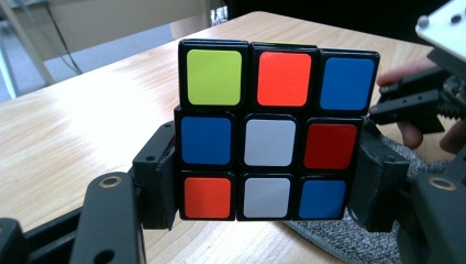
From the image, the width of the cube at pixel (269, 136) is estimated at 6.2 cm.
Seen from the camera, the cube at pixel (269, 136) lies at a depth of 8.0 cm.
